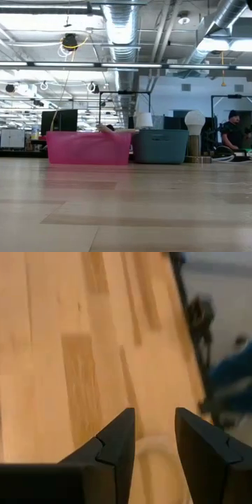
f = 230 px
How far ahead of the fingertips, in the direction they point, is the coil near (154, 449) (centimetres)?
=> 19.9 cm
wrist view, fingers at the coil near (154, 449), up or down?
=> down
